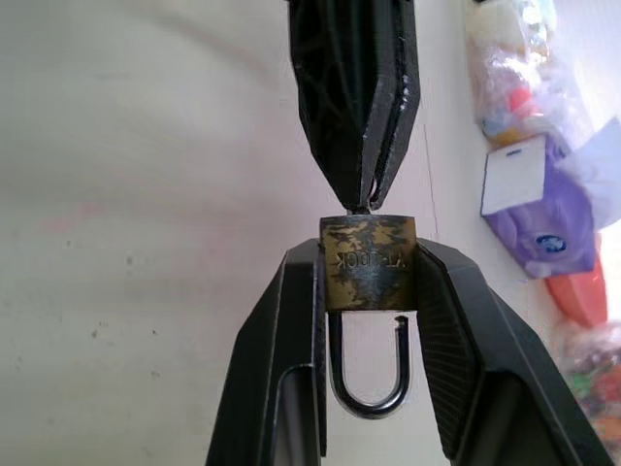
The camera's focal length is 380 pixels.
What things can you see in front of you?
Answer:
A padlock, black gripper fingers, a purple packet, clear plastic bags, a red item
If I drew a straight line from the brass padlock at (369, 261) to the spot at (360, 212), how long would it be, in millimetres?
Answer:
It comes to 14 mm.
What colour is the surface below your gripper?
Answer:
The surface is off-white.
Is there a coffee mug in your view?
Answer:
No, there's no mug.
